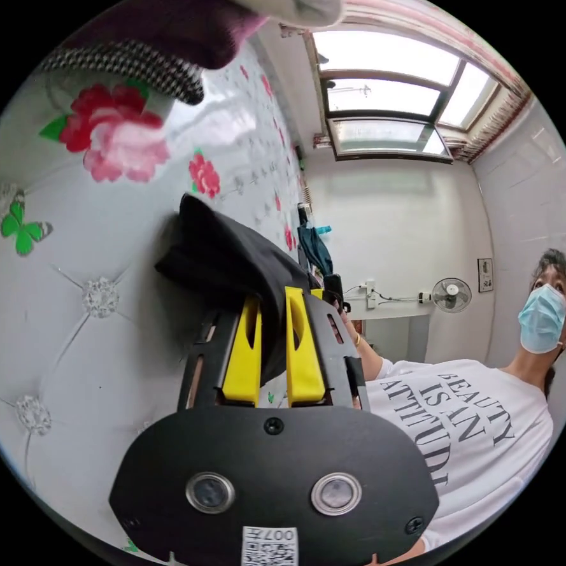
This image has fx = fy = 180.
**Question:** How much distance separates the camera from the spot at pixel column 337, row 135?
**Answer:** 158.0 centimeters

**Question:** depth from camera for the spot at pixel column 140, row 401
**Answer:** 11.6 centimeters

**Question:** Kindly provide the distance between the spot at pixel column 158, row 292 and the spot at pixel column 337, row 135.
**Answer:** 231.9 centimeters

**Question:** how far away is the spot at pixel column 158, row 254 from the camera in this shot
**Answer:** 16.9 centimeters

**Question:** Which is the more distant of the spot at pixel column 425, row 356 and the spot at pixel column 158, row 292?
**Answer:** the spot at pixel column 425, row 356

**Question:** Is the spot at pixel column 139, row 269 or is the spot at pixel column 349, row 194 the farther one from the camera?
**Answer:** the spot at pixel column 349, row 194

